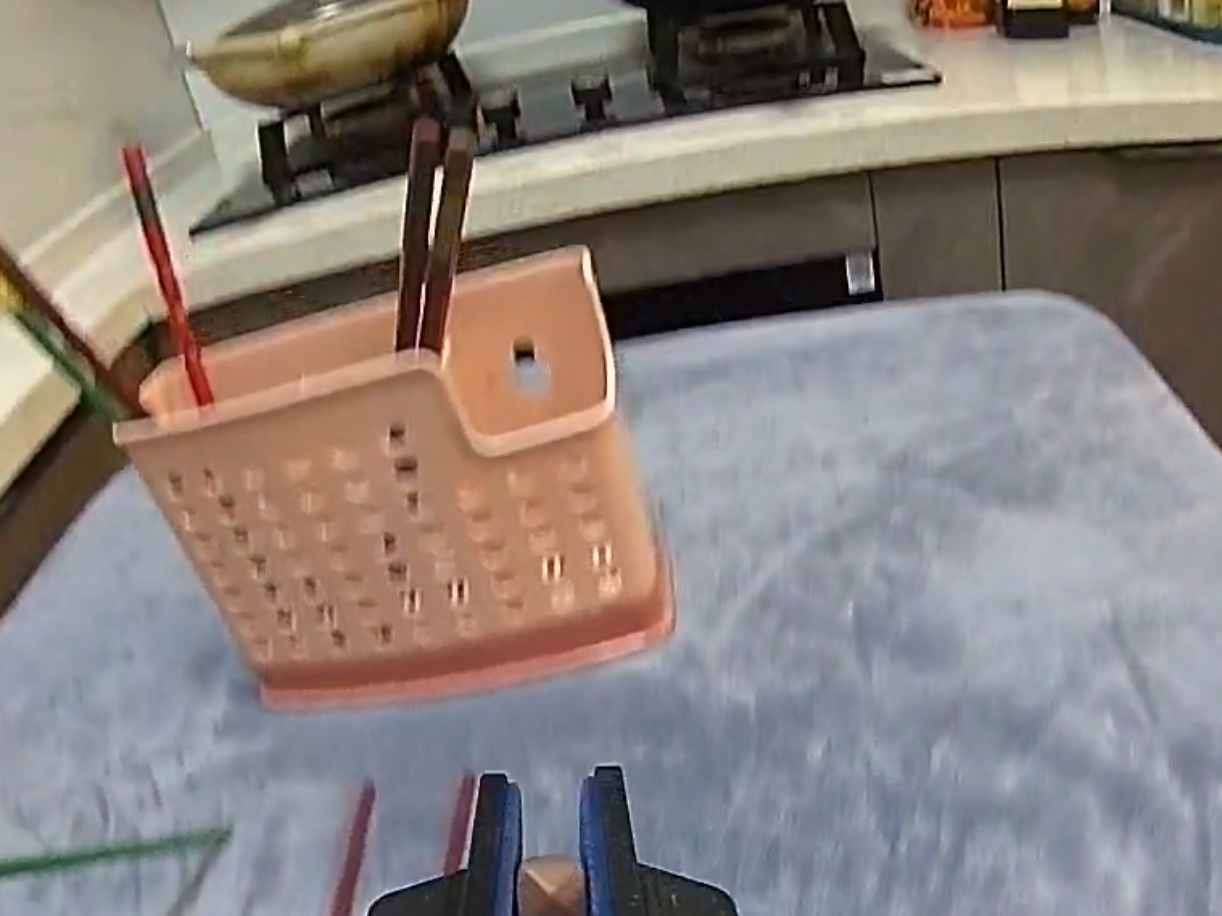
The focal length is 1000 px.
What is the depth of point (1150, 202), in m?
0.771
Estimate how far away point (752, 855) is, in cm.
30.8
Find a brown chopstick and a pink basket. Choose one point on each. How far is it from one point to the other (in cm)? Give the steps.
Brown chopstick: at (464, 144), depth ≈ 27.5 cm
Pink basket: at (392, 520), depth ≈ 36.3 cm
Gap in the image plane ≈ 11.3 cm
Depth gap = 36.3 − 27.5 = 8.8 cm
Straight-line distance = √(gap in the image plane² + depth gap²) = √(11.3² + 8.8²) = 14.3 cm
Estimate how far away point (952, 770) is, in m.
0.311
